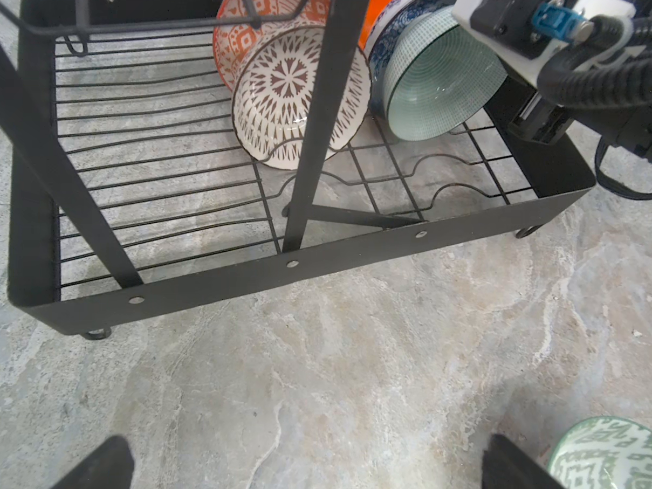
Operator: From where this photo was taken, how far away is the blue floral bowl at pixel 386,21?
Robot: 0.294 m
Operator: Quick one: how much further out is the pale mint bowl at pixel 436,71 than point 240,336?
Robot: 0.064 m
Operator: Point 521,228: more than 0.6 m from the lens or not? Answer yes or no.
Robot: no
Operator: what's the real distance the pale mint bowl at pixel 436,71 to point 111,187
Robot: 0.297 m
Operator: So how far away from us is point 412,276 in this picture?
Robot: 0.315 m
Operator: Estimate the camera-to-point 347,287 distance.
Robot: 0.299 m
